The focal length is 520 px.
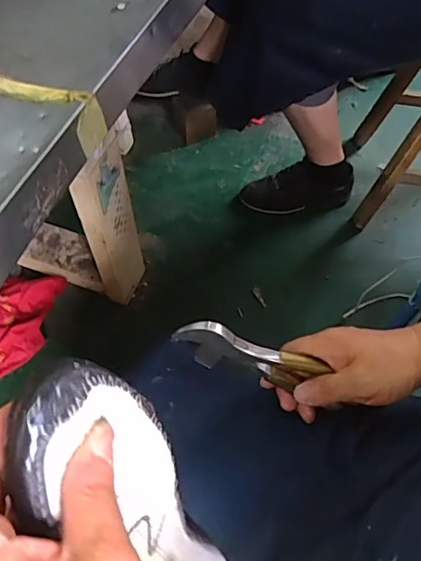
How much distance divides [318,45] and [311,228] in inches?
18.02

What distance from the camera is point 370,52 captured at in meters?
0.89

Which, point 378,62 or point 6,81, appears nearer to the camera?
point 6,81

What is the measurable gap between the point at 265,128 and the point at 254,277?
470 mm

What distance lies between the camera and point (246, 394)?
0.50 meters

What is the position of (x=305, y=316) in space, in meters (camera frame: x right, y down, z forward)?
(0.207, 0.076, 1.147)

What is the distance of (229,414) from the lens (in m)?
0.49

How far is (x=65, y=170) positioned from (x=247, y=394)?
0.27 m

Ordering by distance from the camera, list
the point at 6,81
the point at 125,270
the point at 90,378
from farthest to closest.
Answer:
the point at 125,270
the point at 6,81
the point at 90,378

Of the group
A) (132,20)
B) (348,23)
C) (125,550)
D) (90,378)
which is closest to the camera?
(125,550)

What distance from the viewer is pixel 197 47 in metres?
1.23

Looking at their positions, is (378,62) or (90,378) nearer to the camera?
(90,378)

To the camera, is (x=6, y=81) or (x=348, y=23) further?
(x=348, y=23)

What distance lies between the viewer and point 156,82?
1300 mm

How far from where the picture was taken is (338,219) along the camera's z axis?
4.104 ft

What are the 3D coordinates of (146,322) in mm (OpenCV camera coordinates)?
(-141, 91, 1141)

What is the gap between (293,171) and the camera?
1.23 m

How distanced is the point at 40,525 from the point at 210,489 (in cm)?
27.0

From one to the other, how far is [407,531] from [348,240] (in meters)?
0.93

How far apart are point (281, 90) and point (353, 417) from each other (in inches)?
27.25

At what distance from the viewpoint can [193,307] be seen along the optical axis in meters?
1.16

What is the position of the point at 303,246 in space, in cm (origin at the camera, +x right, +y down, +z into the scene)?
(21.7, -8.1, 122.5)

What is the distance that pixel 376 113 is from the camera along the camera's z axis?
1305mm
